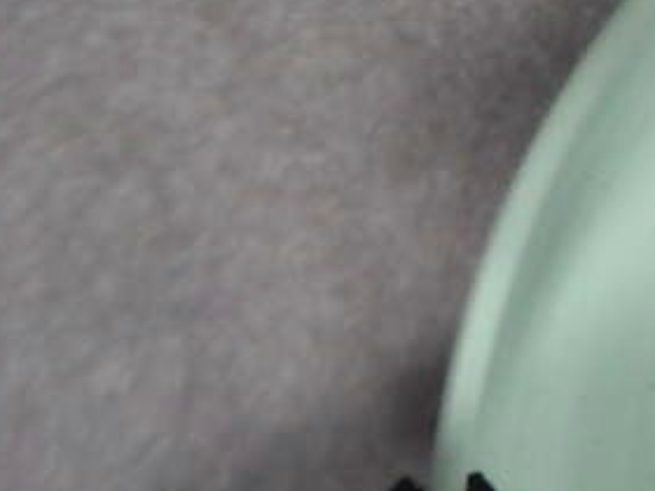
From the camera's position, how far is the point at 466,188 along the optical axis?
0.166 metres

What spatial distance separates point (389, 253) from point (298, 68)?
32mm

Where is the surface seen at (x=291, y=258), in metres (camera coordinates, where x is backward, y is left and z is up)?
(-0.166, 0.006, -0.002)

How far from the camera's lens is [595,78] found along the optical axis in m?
0.126

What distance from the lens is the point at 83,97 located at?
0.534ft

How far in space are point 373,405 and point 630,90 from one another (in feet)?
0.217

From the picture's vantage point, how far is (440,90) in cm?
16.4

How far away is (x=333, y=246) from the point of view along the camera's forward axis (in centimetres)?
16.6

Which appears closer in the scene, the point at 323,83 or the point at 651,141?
the point at 651,141

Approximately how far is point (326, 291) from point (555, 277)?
0.137 feet

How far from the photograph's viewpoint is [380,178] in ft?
0.542

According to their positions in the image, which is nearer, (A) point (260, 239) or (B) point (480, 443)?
(B) point (480, 443)

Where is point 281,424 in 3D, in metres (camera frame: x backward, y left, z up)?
(-0.169, 0.007, -0.028)

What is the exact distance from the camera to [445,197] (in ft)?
0.545

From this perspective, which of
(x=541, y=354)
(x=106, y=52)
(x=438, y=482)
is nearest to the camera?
(x=438, y=482)

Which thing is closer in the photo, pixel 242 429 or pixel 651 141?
pixel 651 141

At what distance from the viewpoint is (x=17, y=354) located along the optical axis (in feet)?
0.546

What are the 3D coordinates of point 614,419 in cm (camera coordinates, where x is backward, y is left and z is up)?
(-14.9, -4.1, -2.5)

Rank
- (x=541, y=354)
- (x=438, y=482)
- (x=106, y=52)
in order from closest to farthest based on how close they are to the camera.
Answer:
(x=438, y=482) < (x=541, y=354) < (x=106, y=52)

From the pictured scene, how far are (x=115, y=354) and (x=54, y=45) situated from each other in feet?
0.154

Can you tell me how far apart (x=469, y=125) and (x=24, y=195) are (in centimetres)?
6.8

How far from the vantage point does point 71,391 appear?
0.167 meters

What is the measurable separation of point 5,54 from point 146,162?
2.5cm
